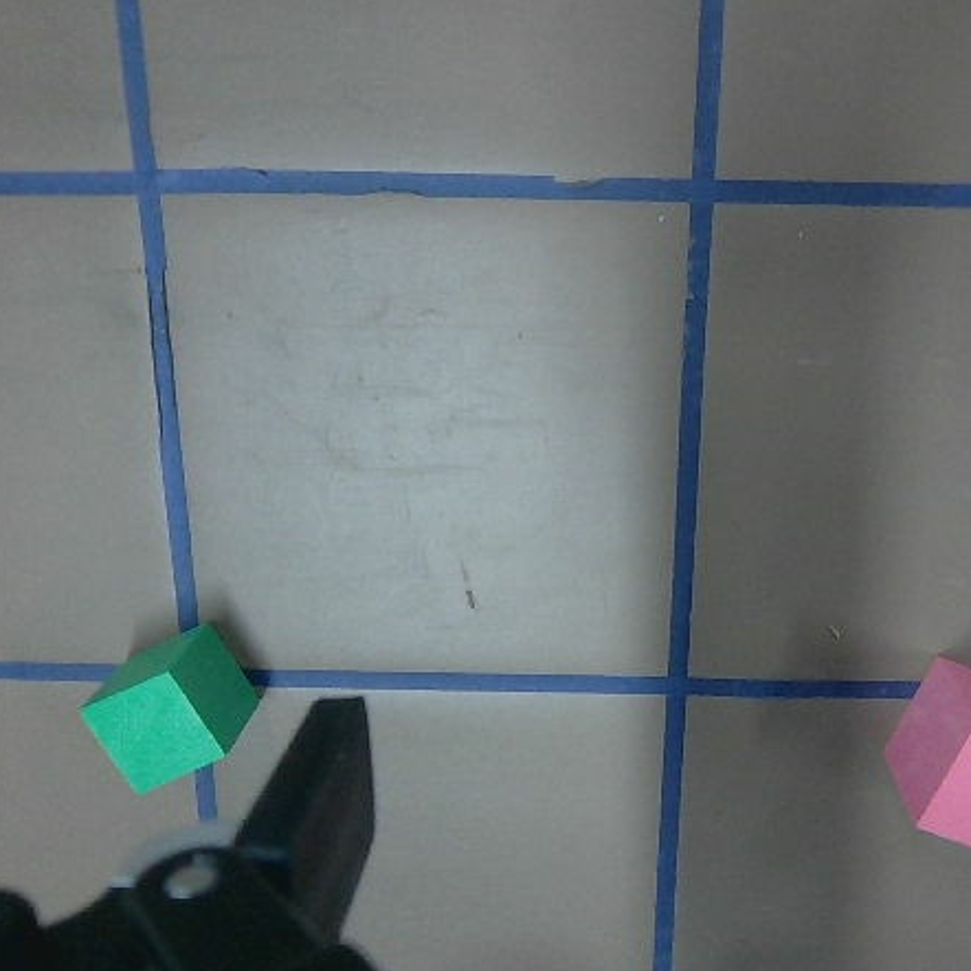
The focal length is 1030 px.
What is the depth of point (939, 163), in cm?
43.5
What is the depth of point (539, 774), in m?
0.522
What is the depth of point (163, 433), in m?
0.472
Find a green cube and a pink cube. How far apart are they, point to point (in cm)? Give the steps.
Green cube: pixel (170, 715), depth ≈ 45.5 cm
Pink cube: pixel (934, 752), depth ≈ 47.1 cm
Gap in the image plane ≈ 34.4 cm
Depth gap = 47.1 - 45.5 = 1.6 cm
Total distance = √(gap in the image plane² + depth gap²) = √(34.4² + 1.6²) = 34.4 cm
